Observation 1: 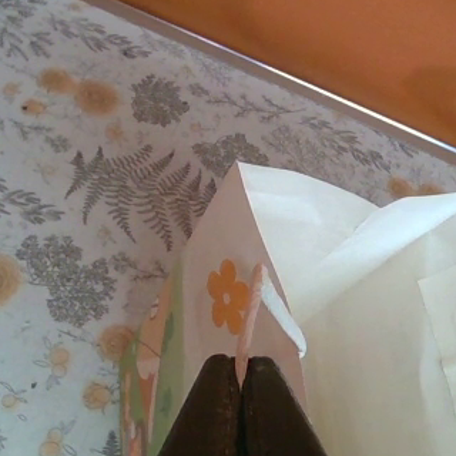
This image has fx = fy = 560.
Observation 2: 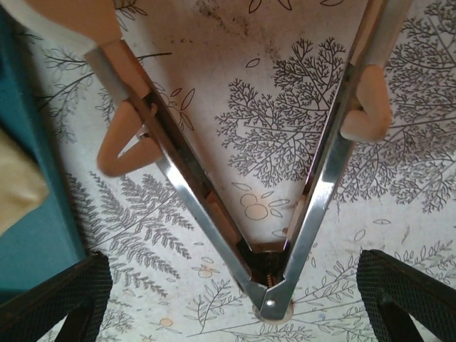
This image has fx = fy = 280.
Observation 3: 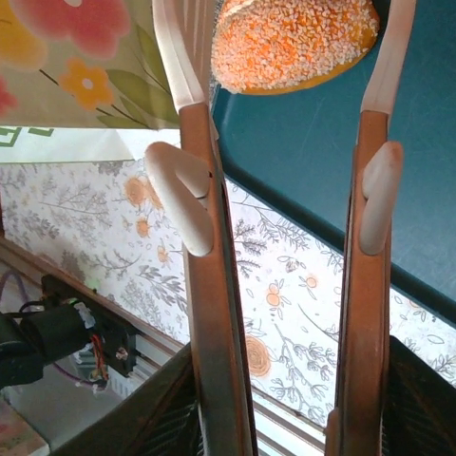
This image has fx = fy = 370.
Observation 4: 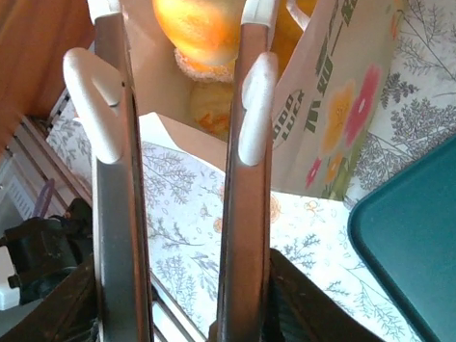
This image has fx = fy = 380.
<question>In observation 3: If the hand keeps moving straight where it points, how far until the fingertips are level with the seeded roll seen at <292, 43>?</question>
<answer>About 5.6 inches.</answer>
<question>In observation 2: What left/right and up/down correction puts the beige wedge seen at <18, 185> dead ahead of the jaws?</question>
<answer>Left: 3.8 inches, then up: 0.5 inches.</answer>
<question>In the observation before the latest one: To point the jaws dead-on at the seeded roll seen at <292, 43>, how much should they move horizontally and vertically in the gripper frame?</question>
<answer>Right: 0.1 inches, then up: 2.9 inches.</answer>
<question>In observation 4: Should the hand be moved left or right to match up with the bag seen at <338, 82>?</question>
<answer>Right.</answer>
